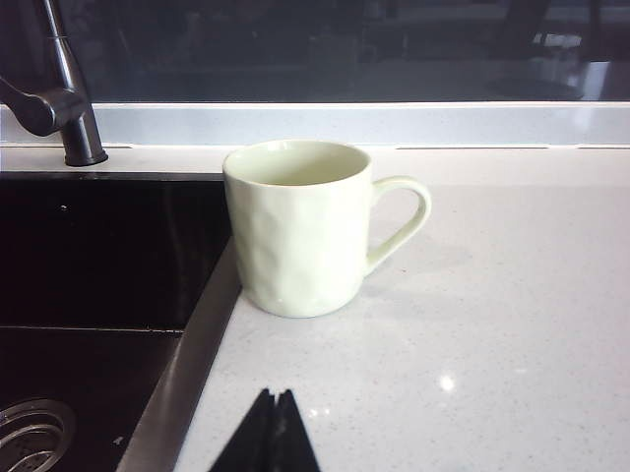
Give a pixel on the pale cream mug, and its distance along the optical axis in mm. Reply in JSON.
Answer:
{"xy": [296, 231], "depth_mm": 242}

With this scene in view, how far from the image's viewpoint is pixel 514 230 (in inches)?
15.07

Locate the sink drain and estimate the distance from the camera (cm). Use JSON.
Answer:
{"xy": [30, 433], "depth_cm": 21.9}

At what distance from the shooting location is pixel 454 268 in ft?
1.08

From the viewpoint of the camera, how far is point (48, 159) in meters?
0.56

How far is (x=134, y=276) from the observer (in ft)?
1.18

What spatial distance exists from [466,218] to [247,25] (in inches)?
14.22

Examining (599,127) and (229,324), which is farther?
(599,127)

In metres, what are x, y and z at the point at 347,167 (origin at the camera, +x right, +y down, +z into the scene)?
(0.017, -0.043, 0.284)

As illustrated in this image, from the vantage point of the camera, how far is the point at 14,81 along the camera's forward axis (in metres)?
0.59

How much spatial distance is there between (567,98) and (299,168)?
1.463ft

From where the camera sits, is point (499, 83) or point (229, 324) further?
point (499, 83)

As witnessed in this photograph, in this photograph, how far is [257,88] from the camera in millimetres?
588

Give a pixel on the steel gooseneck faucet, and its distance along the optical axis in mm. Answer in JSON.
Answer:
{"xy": [59, 88], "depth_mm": 507}

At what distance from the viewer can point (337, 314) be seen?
0.28 m

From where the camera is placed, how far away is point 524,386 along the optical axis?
9.02 inches

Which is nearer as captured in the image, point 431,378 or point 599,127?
point 431,378

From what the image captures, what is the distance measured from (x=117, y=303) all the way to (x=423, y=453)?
0.24m

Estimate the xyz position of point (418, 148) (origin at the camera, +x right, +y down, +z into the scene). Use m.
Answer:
(0.129, -0.113, 0.589)

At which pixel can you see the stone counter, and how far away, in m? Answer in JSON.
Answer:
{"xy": [472, 335], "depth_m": 0.264}

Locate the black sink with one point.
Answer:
(90, 256)

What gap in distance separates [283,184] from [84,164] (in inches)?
14.46
